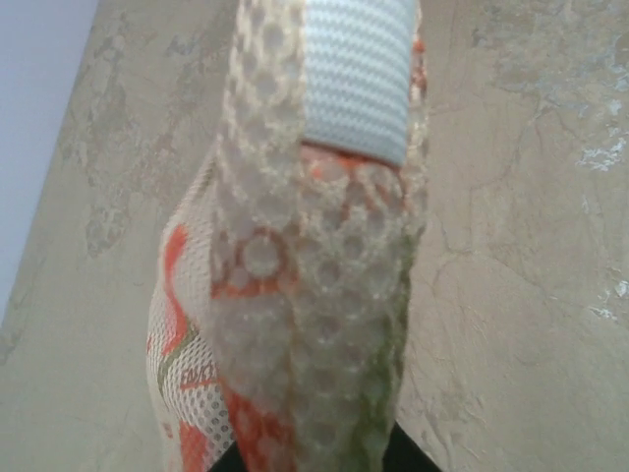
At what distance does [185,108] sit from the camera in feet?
1.479

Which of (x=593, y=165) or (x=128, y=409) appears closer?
(x=593, y=165)

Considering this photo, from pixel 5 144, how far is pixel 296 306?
65.5 centimetres

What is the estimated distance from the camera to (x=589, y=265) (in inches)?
8.88

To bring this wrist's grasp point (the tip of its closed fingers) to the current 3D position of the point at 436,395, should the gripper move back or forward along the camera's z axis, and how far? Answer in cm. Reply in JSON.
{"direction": "forward", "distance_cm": 15.2}

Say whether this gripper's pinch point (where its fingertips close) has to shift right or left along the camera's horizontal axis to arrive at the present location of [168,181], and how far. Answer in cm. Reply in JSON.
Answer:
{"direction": "left", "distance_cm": 16.7}

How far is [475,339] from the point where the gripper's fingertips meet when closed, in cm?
18.3

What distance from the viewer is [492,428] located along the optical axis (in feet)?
0.750

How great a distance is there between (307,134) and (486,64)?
0.931 feet

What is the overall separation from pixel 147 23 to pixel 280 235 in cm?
61.7

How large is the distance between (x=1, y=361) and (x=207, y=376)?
1.891 ft

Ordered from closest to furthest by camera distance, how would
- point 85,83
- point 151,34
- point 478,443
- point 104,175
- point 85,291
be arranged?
point 478,443 < point 85,291 < point 104,175 < point 151,34 < point 85,83

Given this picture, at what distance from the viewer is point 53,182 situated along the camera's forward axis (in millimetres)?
559

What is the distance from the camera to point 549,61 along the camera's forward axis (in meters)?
0.265

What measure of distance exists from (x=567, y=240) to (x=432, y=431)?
0.146 meters

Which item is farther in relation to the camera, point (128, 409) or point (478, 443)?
point (128, 409)

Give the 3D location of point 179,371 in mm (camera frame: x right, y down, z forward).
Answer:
(-39, 39, 110)

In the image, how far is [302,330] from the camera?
60 mm

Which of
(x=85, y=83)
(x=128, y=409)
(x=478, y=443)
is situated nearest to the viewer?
(x=478, y=443)

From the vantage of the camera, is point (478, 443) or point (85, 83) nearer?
point (478, 443)

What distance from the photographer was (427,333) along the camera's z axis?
26.0 cm

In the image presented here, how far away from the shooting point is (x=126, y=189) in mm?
468

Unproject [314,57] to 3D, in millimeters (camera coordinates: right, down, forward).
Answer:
(0, -29, 61)

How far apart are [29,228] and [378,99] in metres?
0.657

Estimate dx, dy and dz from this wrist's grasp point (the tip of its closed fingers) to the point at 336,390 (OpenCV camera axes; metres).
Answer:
(0.002, -0.010, -0.035)

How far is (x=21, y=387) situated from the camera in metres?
0.471

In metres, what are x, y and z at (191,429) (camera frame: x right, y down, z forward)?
(-0.035, 0.054, 0.107)
